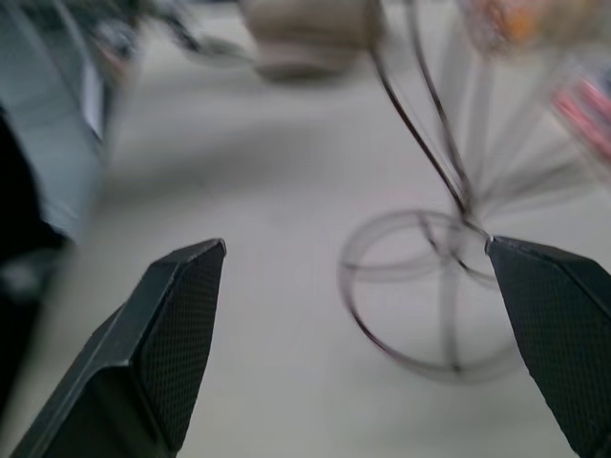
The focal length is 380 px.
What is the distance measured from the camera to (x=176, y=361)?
0.068 metres

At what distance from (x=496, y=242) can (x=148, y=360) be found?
87 mm

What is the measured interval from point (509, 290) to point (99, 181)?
1.406 feet

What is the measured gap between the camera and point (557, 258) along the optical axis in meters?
0.076

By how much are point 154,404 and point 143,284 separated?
0.070 feet

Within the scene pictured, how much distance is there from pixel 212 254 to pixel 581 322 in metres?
0.077

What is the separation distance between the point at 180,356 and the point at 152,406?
0.011 m

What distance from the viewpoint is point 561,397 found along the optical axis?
0.073 meters

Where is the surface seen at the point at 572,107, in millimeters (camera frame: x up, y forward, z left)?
(149, 458, -335)

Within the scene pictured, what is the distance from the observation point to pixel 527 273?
0.277 feet

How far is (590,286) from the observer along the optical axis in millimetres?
67

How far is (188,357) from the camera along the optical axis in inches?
2.90

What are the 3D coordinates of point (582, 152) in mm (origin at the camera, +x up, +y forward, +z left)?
(87, 421, -319)

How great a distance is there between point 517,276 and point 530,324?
0.038ft

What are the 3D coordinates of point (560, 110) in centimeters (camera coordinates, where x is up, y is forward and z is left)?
(14.8, 46.5, -32.6)

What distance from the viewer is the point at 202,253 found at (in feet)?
0.278

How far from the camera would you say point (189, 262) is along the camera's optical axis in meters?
0.077

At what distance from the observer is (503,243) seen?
3.74 inches
